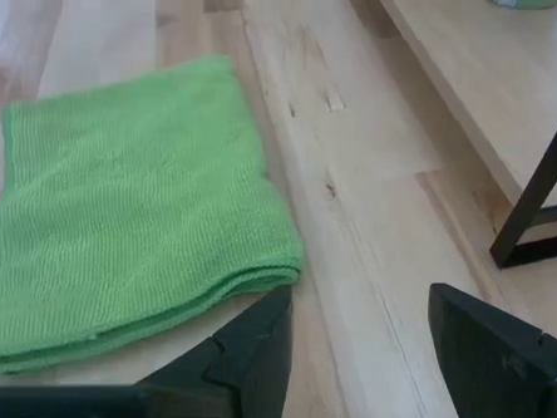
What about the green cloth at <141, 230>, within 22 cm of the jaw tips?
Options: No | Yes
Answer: Yes
